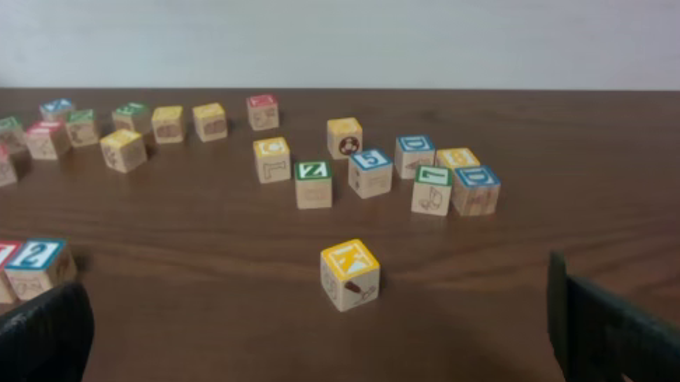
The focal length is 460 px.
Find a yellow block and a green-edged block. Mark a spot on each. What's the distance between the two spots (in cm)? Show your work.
Yellow block: at (350, 259), depth ≈ 30.0 cm
Green-edged block: at (431, 174), depth ≈ 38.2 cm
Offset across the image ≈ 9.2 cm
Depth offset = 38.2 − 30.0 = 8.2 cm
Distance = √(offset across the image² + depth offset²) = √(9.2² + 8.2²) = 12.3 cm
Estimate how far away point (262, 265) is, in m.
0.339
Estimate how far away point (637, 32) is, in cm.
55.8
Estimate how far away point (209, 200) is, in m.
0.410
